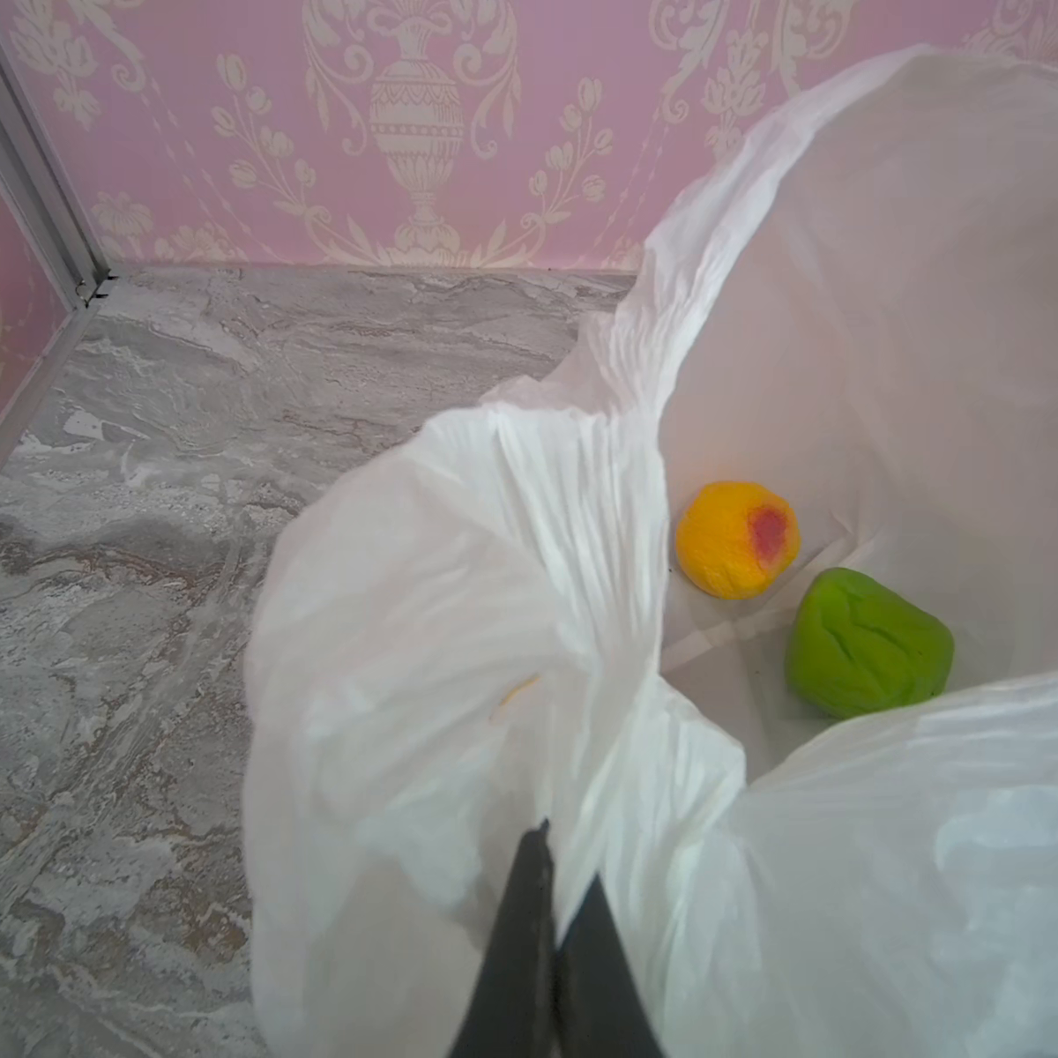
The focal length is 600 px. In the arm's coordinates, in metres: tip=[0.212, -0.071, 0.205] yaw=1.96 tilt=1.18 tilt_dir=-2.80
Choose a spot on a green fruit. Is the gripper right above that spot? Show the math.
Green fruit: pixel (866, 645)
Going straight down, the gripper lands at: (503, 991)
Offset right in the picture ≈ 0.163 m
Offset up in the picture ≈ 0.117 m
Picture right, in the arm's axes = (cos(yaw), sin(yaw)) = (cos(1.96), sin(1.96)) = (-0.379, 0.925)
Picture up, in the arm's axes = (-sin(yaw), cos(yaw)) = (-0.925, -0.379)
Move = offset right × picture right + offset up × picture up = 0.163 × (-0.379, 0.925) + 0.117 × (-0.925, -0.379) = (-0.170, 0.106) m
New position = tip + move = (0.212, -0.071) + (-0.170, 0.106) = (0.042, 0.035) m
Length of the move = √((-0.170)² + 0.106²) = 0.200 m
Lined up (within 0.02 m)? 0.200 ≥ 0.02, so no
